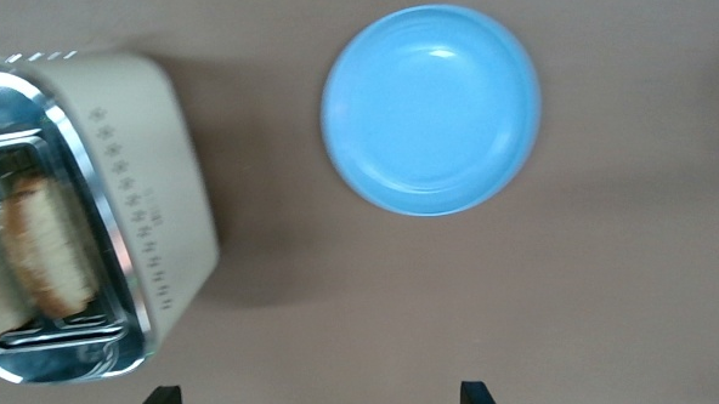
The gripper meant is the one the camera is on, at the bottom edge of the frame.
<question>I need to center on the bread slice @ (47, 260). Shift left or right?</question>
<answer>Left!</answer>
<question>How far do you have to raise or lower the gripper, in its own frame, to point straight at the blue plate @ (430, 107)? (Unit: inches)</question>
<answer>For the arm to point straight at the blue plate @ (430, 107), its up/down shift in gripper coordinates is 5.6 in up.</answer>
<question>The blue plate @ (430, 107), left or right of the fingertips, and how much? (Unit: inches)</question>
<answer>Roughly 3.3 in to the right for the blue plate @ (430, 107).</answer>
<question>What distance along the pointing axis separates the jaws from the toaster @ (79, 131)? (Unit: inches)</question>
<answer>Estimated 6.2 in.</answer>
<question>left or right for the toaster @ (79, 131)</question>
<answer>Left.</answer>
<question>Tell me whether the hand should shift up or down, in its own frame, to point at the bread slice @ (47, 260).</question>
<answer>To aim directly at the bread slice @ (47, 260), the end effector must shift, in its own frame, up.</answer>
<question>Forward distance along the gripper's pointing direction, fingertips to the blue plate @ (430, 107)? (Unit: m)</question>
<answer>Close to 0.306 m.</answer>
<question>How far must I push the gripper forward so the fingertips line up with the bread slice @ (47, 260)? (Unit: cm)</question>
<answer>14.2 cm from the fingertips.</answer>
